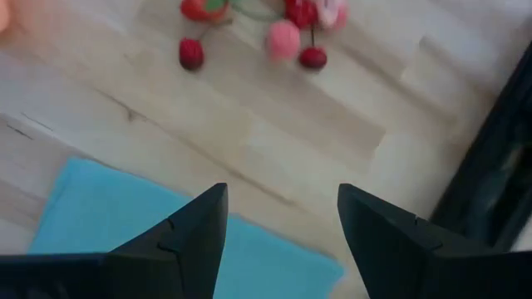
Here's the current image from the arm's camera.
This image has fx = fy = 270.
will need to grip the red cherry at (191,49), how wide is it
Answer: 1.7 cm
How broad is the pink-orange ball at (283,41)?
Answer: 2.4 cm
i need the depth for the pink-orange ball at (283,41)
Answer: 19.5 cm
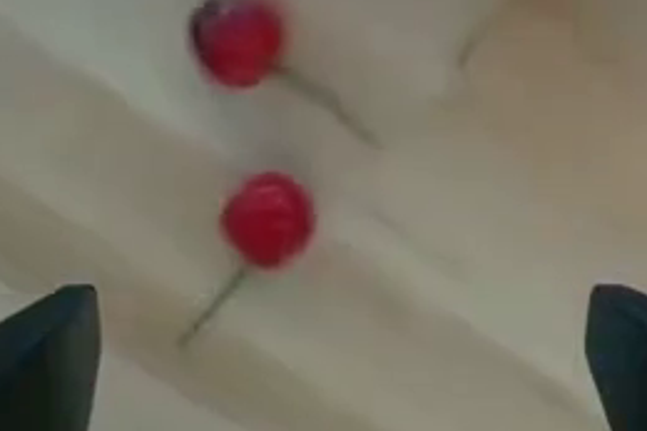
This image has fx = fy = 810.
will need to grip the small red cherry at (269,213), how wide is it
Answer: 2.3 cm
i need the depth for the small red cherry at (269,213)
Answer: 20.6 cm
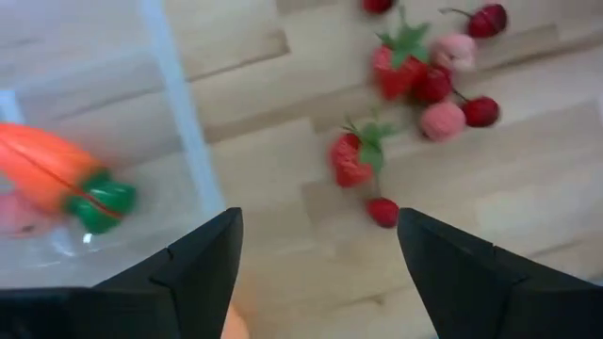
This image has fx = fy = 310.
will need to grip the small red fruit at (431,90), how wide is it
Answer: 2.2 cm
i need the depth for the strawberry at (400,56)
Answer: 17.8 cm
